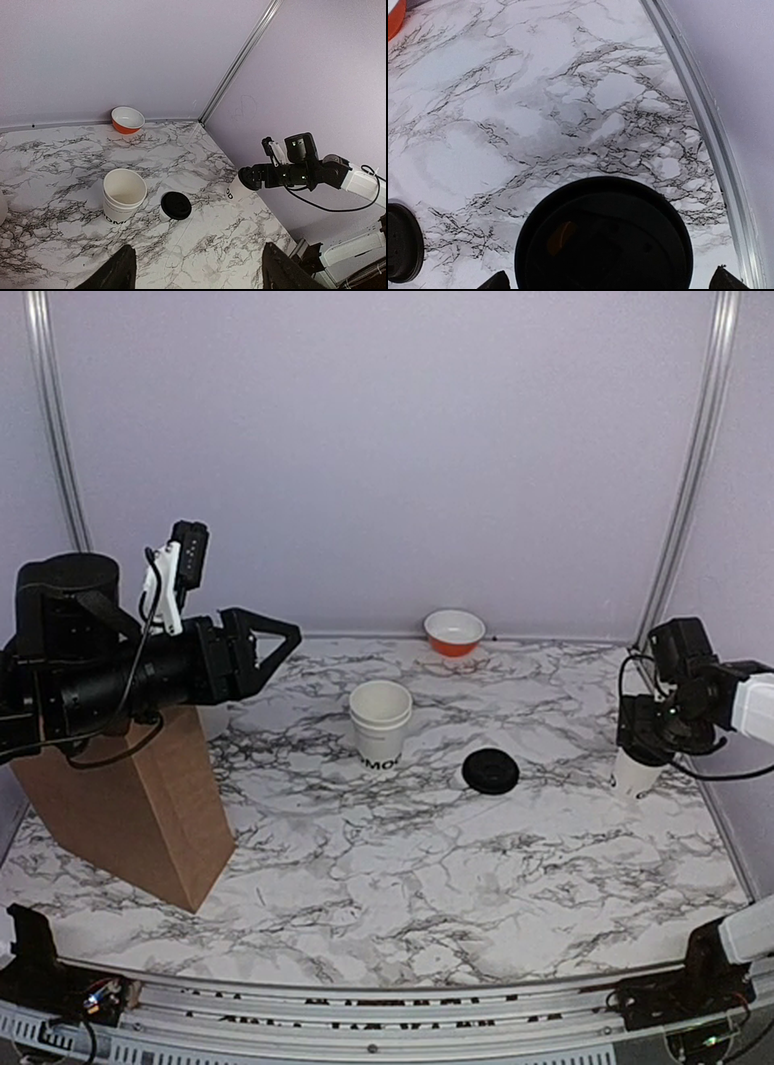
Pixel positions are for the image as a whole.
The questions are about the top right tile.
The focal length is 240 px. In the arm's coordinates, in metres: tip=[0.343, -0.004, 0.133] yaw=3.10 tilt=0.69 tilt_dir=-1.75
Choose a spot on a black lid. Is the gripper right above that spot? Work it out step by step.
Black lid: at (603, 255)
Spot straight below the gripper: (609, 286)
Offset right in the picture ≈ -0.003 m
Offset up in the picture ≈ 0.014 m
Picture right, in the arm's axes = (cos(yaw), sin(yaw)) = (cos(3.10), sin(3.10)) = (-0.999, 0.042)
Picture up, in the arm's axes = (-sin(yaw), cos(yaw)) = (-0.042, -0.999)
Move = offset right × picture right + offset up × picture up = -0.003 × (-0.999, 0.042) + 0.014 × (-0.042, -0.999) = (0.002, -0.014) m
New position = tip + move = (0.343, -0.004) + (0.002, -0.014) = (0.345, -0.018) m
Length of the move = √(0.002² + (-0.014)²) = 0.014 m
Lined up (within 0.02 m)? 0.014 < 0.02, so yes
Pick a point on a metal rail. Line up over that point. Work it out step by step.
Metal rail: at (710, 132)
Spot straight below the gripper: (609, 286)
Offset right in the picture ≈ 0.134 m
Offset up in the picture ≈ 0.126 m
Picture right, in the arm's axes = (cos(yaw), sin(yaw)) = (cos(3.10), sin(3.10)) = (-0.999, 0.042)
Picture up, in the arm's axes = (-sin(yaw), cos(yaw)) = (-0.042, -0.999)
Move = offset right × picture right + offset up × picture up = 0.134 × (-0.999, 0.042) + 0.126 × (-0.042, -0.999) = (-0.139, -0.120) m
New position = tip + move = (0.343, -0.004) + (-0.139, -0.120) = (0.204, -0.124) m
Length of the move = √((-0.139)² + (-0.120)²) = 0.184 m
Lined up already (within 0.02 m)? 0.184 ≥ 0.02, so no
